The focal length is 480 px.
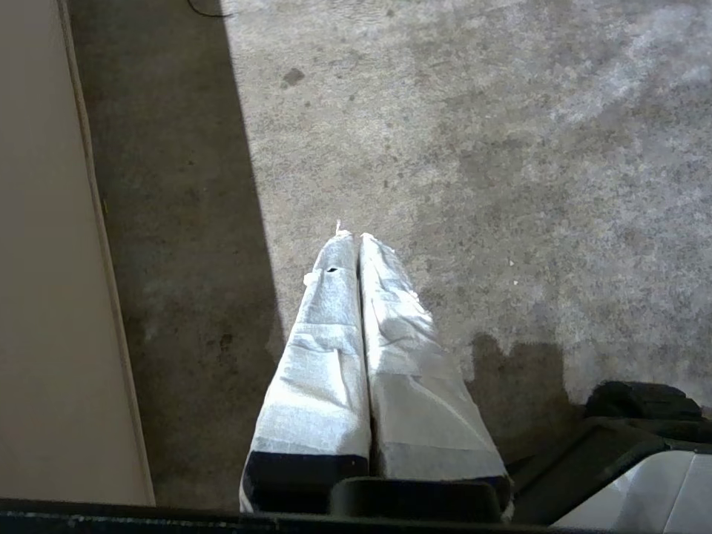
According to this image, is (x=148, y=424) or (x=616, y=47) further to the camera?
(x=616, y=47)

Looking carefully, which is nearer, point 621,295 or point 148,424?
point 148,424

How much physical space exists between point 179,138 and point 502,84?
0.396 m

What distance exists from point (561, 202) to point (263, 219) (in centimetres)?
35.7

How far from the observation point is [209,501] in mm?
564

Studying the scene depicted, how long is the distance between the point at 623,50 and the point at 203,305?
0.589 metres

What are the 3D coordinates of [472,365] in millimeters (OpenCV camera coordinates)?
(137, 118, 587)

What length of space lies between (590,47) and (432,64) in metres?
0.190

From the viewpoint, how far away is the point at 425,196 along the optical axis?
1.924 ft

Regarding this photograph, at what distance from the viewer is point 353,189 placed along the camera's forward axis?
1.908 ft

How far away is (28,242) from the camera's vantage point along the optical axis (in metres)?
0.273

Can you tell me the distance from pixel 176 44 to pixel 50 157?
319 millimetres

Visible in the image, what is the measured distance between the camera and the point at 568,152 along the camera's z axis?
598 mm

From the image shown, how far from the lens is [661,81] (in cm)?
60.6

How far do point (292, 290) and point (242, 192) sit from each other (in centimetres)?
13.4

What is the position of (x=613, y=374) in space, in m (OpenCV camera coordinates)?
(0.304, 0.129, 0.598)

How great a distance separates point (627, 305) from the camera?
0.600 m

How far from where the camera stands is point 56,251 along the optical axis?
30.5cm

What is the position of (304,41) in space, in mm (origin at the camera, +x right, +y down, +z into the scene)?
(-64, -274, 582)

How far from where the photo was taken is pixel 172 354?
0.564 metres
